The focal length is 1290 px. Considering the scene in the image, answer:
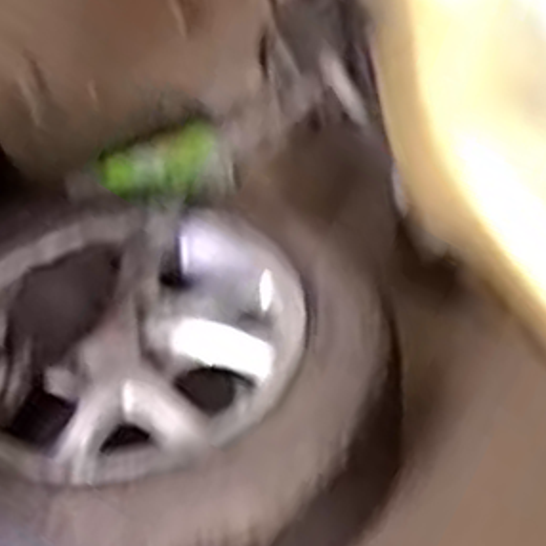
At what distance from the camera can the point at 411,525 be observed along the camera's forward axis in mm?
1333

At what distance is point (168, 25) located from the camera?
69.86 inches

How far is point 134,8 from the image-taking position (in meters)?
1.78

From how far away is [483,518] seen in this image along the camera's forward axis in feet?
4.35

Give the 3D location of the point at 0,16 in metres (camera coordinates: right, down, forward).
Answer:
(-0.358, -0.338, 1.679)

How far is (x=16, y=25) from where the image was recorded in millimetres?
1706

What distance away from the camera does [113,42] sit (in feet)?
5.89

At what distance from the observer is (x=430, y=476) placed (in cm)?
133.5

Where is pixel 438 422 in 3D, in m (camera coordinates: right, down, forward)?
(0.168, 0.151, 1.329)

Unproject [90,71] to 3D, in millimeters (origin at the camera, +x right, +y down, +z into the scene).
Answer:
(-257, -284, 1802)

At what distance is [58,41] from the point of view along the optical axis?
1748 millimetres

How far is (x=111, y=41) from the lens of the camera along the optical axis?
1795mm
